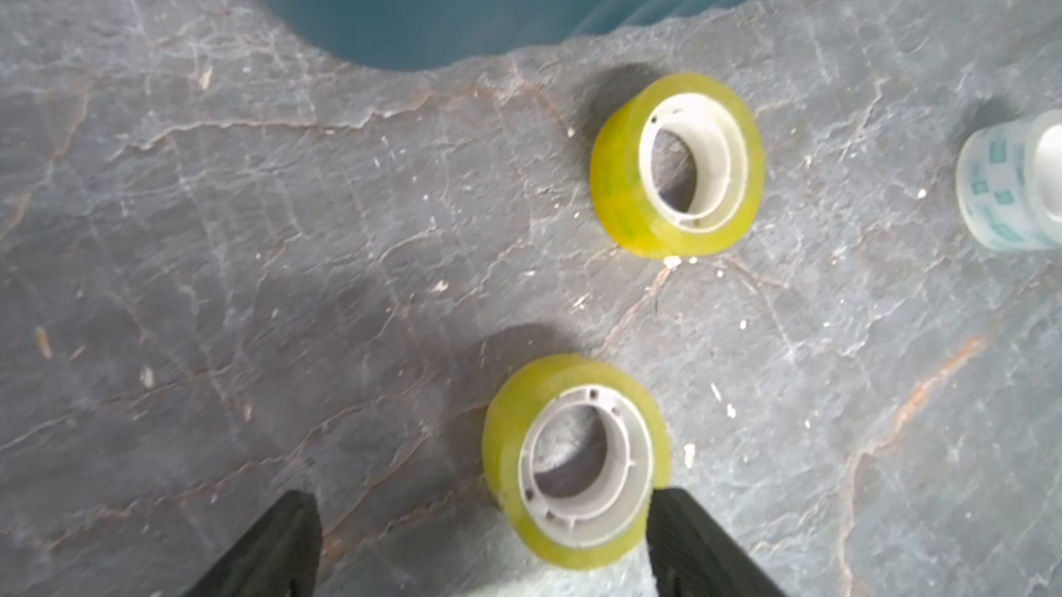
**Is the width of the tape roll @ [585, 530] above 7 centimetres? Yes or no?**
no

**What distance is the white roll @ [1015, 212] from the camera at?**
16.2 centimetres

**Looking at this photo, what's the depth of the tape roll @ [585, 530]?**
11.3 centimetres

